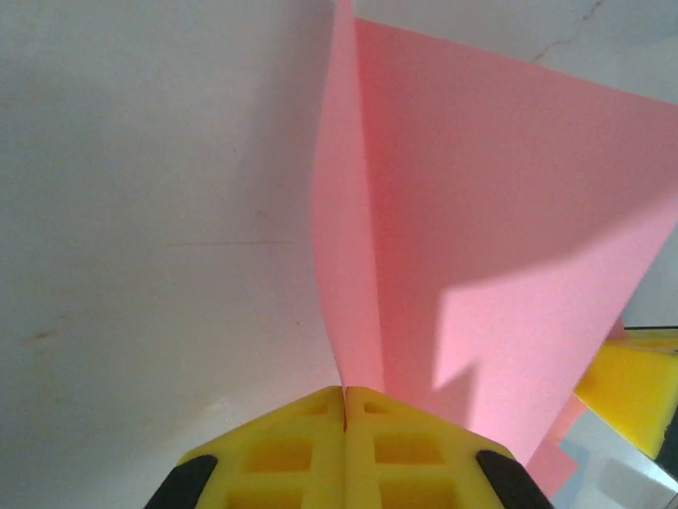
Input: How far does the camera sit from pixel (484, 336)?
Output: 144 millimetres
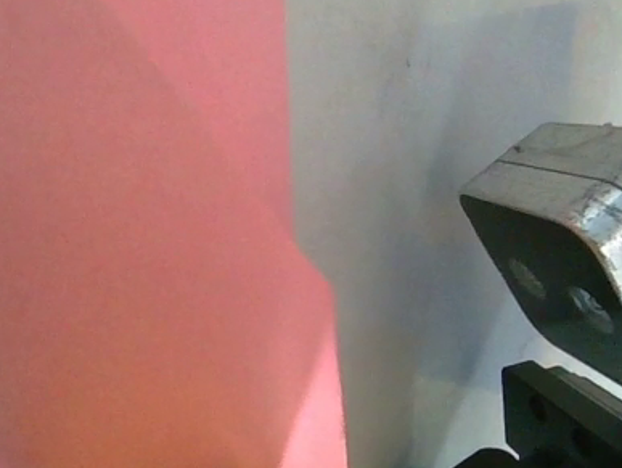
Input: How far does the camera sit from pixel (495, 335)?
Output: 197 millimetres
